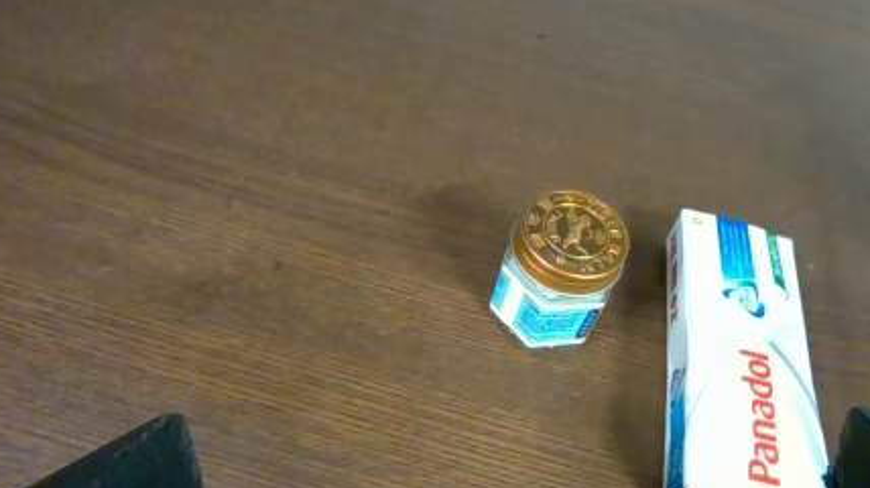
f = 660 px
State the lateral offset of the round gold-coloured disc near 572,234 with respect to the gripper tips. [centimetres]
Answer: right: 1.7 centimetres
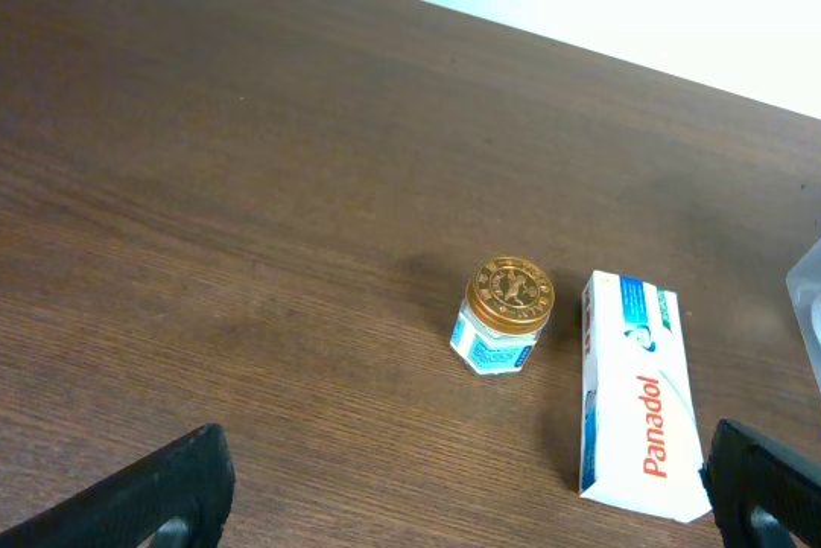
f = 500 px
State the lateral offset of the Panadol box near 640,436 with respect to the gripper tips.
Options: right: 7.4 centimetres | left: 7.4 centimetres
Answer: right: 7.4 centimetres
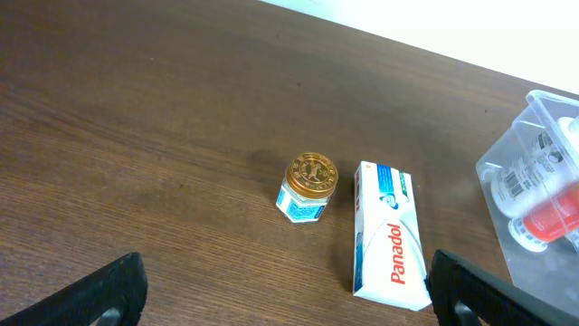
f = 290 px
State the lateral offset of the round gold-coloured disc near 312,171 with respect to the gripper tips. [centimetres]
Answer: right: 1.7 centimetres
